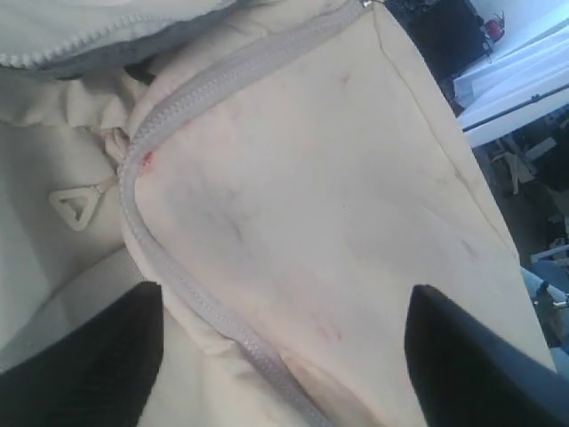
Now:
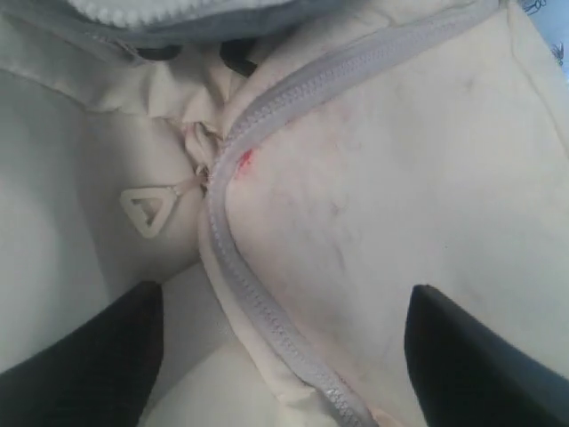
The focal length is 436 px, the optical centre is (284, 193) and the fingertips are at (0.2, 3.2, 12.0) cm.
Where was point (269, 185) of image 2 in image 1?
[170, 179]
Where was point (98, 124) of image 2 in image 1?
[23, 137]
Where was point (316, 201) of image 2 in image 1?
[215, 188]
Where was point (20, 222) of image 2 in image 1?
out of view
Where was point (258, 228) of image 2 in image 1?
[164, 214]
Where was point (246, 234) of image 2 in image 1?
[155, 220]
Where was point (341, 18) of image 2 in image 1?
[224, 32]
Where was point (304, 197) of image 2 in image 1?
[203, 186]
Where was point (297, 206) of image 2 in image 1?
[197, 194]
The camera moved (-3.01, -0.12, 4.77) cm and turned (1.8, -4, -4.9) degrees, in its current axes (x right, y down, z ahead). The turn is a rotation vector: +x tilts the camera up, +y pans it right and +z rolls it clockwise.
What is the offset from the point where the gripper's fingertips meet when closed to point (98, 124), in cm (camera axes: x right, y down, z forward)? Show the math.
Match in image 1: (23, 137)
Lens distortion: too large to triangulate
Estimated depth ≈ 17.9 cm
Right of the camera = (x − centre x) × depth ÷ focal length = (98 − 284) × 17.9 ÷ 436 = -7.6 cm
Down from the camera = (y − centre y) × depth ÷ focal length = (124 − 193) × 17.9 ÷ 436 = -2.8 cm
From the fingertips = (right, down, depth) − fingertips = (-7.6, -2.8, 17.9) − (0.2, 3.2, 12.0) = (-7.8, -6.0, 5.9) cm
Is that point where the fingertips would close? no
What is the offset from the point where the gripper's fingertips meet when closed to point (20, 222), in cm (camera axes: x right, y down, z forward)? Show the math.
Match in image 1: out of view, so can't triangulate
Estimated depth ≈ 13.5 cm
Right of the camera ≈ -8.0 cm
Down from the camera ≈ 0.9 cm
From the fingertips = (right, down, depth) − fingertips = (-8.0, 0.9, 13.5) − (0.2, 3.2, 12.0) = (-8.2, -2.3, 1.5) cm
Is that point where the fingertips would close? no
